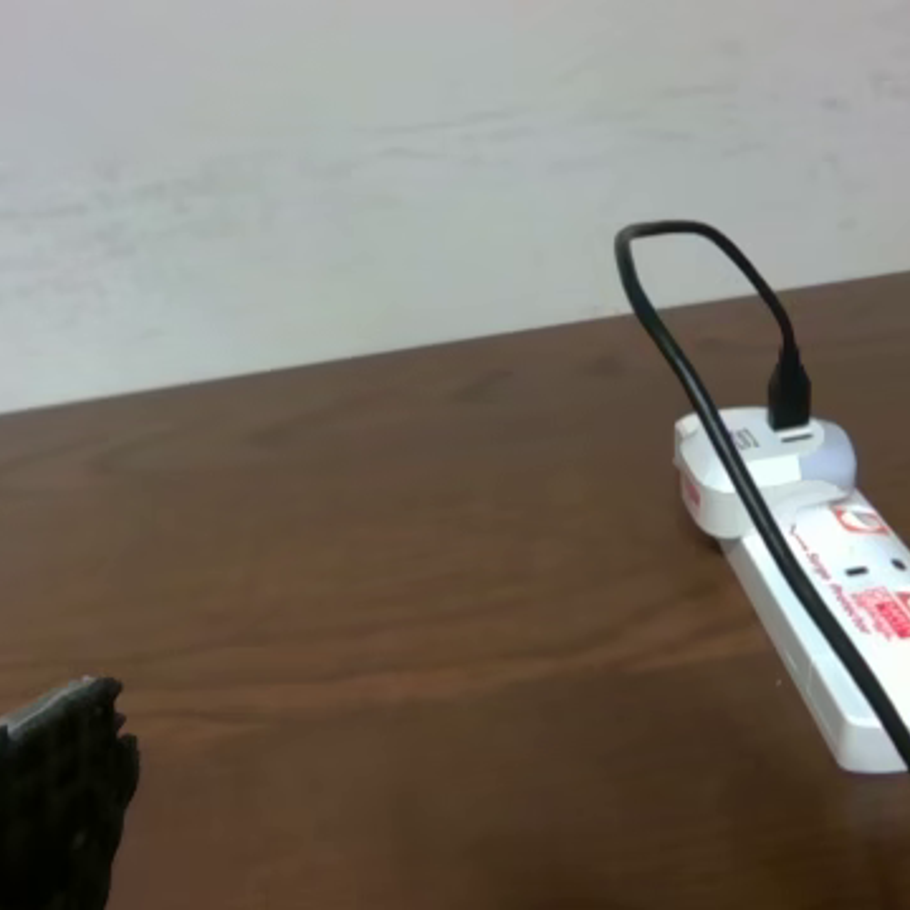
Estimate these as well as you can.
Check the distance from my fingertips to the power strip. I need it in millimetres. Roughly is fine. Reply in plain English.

Roughly 238 millimetres.

